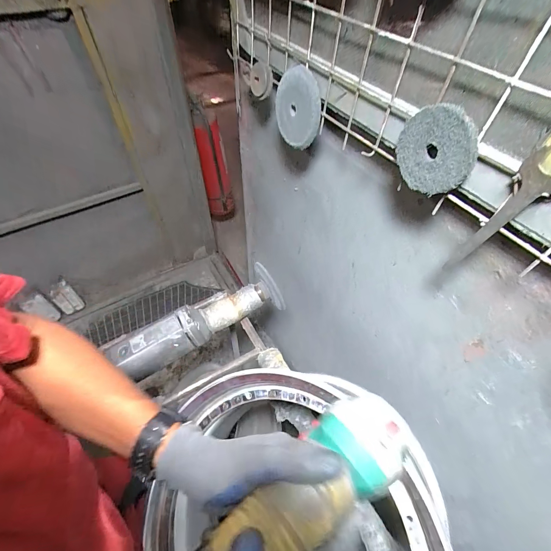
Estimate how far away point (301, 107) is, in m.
0.488
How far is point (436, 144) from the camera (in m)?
0.305
